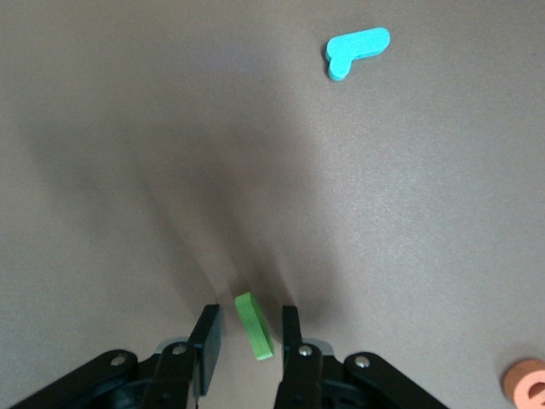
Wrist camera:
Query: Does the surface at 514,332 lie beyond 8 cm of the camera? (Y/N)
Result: Y
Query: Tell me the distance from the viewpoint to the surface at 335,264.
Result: around 15.3 cm
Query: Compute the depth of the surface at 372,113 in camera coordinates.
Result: around 14.5 cm
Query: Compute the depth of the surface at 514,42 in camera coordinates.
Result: around 13.9 cm
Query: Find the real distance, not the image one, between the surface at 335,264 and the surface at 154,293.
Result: around 8.7 cm
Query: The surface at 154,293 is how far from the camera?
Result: around 15.8 cm
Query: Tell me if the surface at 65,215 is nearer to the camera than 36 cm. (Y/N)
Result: Y
